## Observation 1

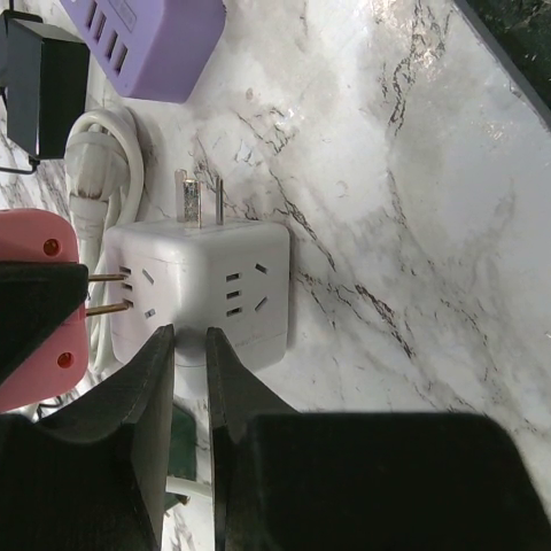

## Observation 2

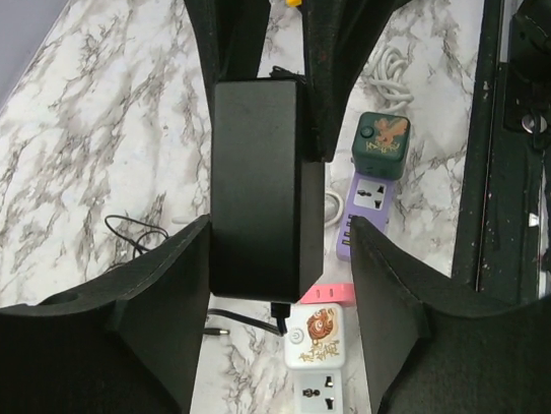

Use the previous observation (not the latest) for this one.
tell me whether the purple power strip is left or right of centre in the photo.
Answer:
left
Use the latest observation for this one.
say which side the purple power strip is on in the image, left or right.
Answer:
right
